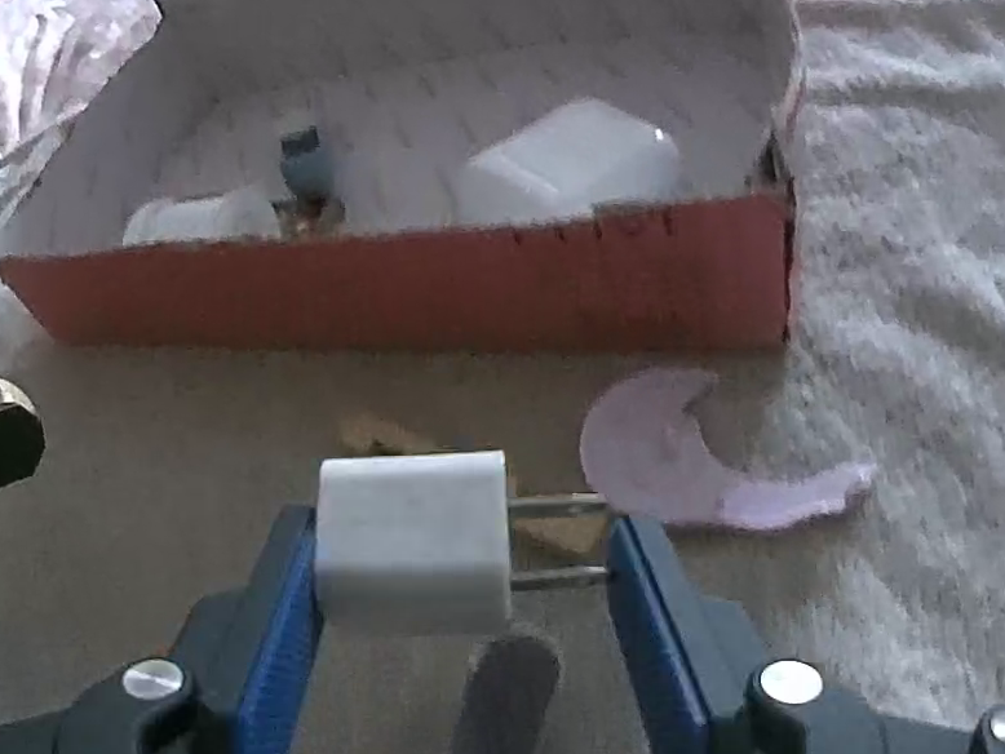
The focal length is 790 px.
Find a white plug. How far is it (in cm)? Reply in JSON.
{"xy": [415, 541], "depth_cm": 10.6}
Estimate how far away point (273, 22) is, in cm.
34.4
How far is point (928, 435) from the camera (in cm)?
16.4
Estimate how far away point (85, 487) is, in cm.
23.7
